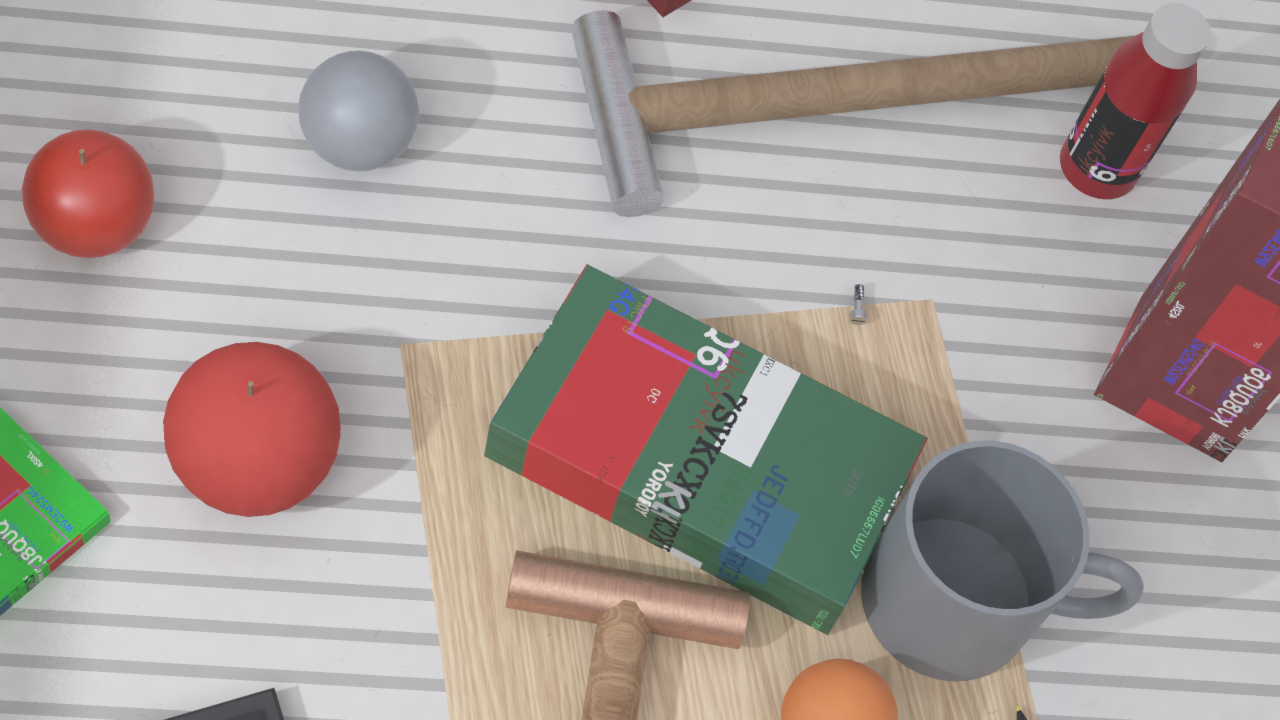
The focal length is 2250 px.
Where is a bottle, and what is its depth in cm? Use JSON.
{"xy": [1135, 103], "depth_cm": 112.2}
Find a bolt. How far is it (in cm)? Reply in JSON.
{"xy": [858, 310], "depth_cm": 113.6}
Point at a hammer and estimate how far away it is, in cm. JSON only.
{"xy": [792, 94], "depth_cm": 117.3}
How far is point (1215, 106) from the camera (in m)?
1.236
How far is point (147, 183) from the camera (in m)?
1.078
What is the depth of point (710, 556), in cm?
105.3
